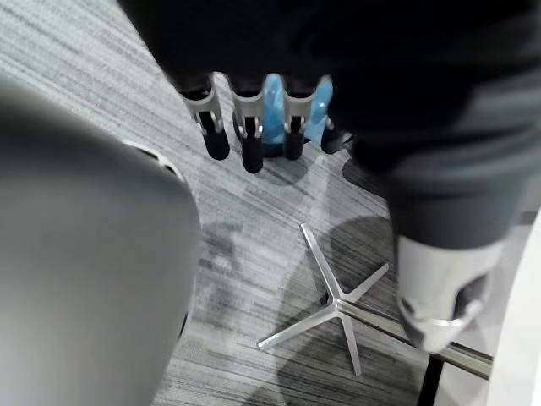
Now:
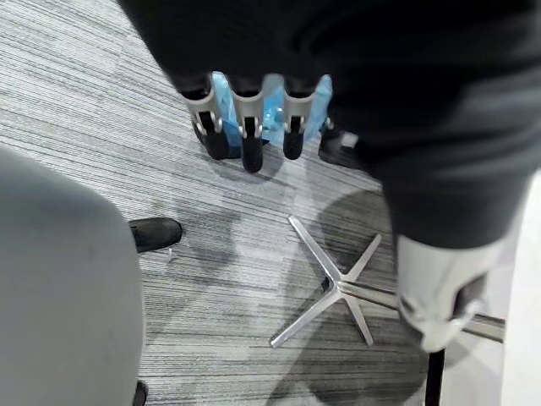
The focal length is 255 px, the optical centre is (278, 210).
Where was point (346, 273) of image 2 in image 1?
[346, 293]
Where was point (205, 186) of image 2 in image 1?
[231, 176]
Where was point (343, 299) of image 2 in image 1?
[339, 319]
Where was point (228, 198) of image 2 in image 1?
[249, 192]
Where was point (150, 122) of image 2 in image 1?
hidden
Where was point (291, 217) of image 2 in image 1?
[303, 225]
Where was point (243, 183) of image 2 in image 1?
[267, 181]
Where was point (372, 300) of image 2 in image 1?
[368, 323]
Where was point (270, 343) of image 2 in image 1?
[258, 345]
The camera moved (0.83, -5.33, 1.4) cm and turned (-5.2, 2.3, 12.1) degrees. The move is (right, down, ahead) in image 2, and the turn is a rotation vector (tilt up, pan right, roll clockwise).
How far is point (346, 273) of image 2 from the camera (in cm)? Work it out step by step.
Match in image 1: (346, 293)
Lens distortion: small
Without the rotation = (346, 293) rotated by (5.2, -2.3, -12.1) degrees = (347, 253)
Disparity in y = 253 - 273 = -20 px
Pixels from centre = 253 - 210 = 43 px
Depth = (focal length * move down - pixels from centre * move ahead) / disparity = (255 * (-5.33) - 43 * 1.4) / (-20) = (-1359.15 - 60.2) / (-20) = -1419.35 / (-20) = 71.0 cm
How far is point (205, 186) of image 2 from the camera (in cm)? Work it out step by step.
Match in image 1: (231, 176)
Lens distortion: small
Without the rotation = (231, 176) rotated by (5.2, -2.3, -12.1) degrees = (211, 164)
Disparity in y = 164 - 186 = -22 px
Pixels from centre = 164 - 210 = -46 px
Depth = (focal length * move down - pixels from centre * move ahead) / disparity = (255 * (-5.33) - (-46) * 1.4) / (-22) = (-1359.15 - (-64.4)) / (-22) = -1294.75 / (-22) = 58.9 cm
